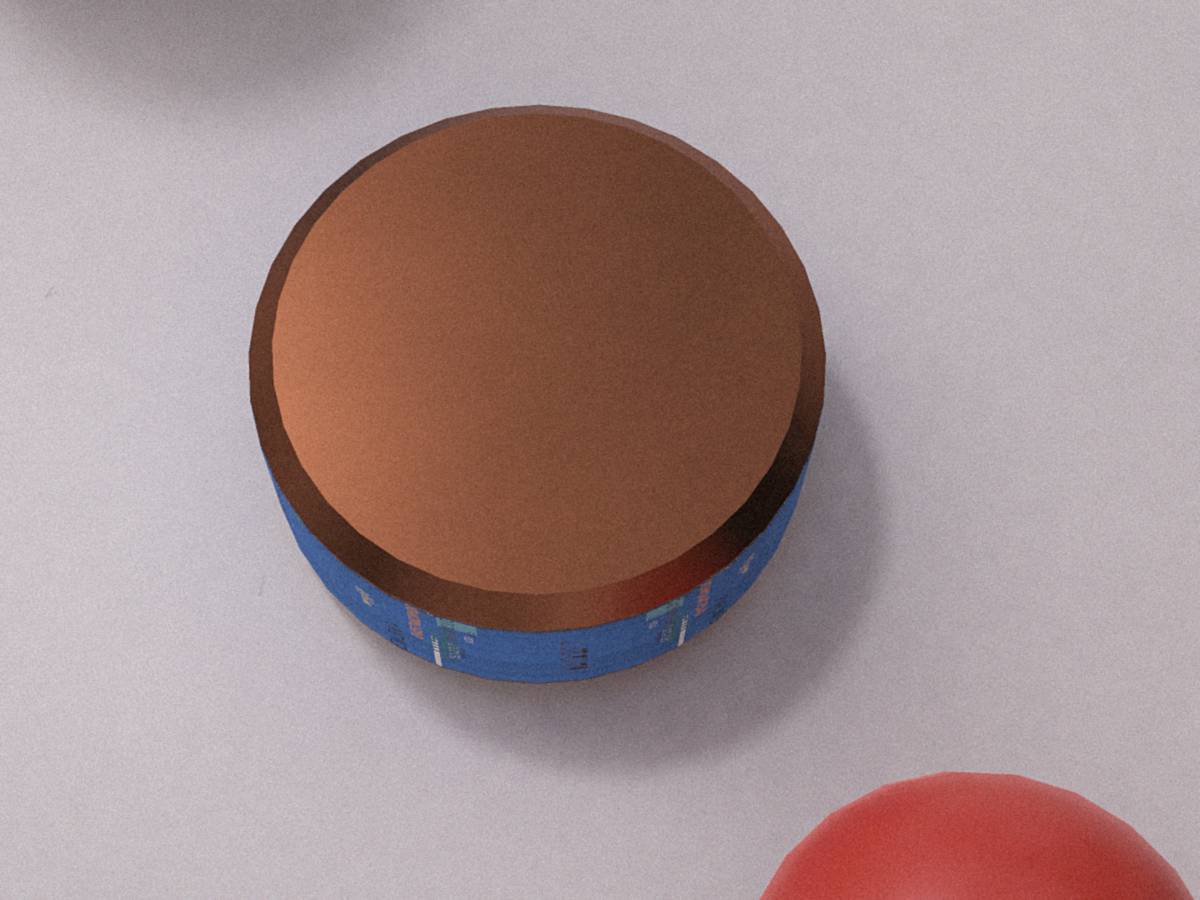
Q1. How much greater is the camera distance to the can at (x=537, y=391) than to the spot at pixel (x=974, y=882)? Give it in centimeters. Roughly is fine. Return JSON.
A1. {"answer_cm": 5}

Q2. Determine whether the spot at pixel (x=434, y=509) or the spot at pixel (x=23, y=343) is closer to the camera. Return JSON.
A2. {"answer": "spot at pixel (x=434, y=509)"}

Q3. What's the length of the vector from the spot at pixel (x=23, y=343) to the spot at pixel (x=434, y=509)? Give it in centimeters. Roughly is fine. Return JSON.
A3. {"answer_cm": 9}

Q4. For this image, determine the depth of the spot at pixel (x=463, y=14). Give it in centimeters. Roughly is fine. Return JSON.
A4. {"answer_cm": 37}

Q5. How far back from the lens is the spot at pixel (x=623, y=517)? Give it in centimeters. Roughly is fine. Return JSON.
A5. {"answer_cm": 30}

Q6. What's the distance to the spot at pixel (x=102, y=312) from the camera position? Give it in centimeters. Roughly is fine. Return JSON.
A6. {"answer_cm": 35}

